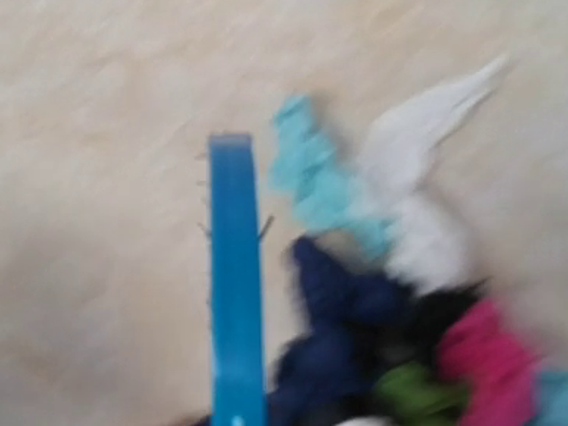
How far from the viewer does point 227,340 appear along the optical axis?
11.1 cm

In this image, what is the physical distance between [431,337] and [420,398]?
0.079 ft

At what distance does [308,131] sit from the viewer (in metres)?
0.369

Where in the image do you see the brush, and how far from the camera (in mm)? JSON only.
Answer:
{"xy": [236, 373], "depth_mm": 109}

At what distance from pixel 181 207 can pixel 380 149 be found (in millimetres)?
105

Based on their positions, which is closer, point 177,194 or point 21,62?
point 177,194

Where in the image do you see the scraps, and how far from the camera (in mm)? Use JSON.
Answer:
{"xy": [398, 373], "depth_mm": 287}

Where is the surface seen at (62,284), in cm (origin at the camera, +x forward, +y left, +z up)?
(38.0, 11.5, -3.8)

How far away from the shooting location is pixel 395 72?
15.08 inches

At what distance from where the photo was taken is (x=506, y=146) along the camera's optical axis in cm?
34.6

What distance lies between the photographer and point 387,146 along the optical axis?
0.363m

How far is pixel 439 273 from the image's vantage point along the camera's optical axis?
324 mm

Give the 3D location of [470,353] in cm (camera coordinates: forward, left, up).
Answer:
(28.1, -7.1, -5.3)

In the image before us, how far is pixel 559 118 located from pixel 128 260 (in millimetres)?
222

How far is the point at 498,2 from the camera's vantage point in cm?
38.5

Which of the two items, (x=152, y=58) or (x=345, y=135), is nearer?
(x=345, y=135)

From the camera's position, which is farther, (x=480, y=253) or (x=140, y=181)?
(x=140, y=181)

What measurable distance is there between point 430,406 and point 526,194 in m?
0.111

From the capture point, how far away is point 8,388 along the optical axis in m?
0.359
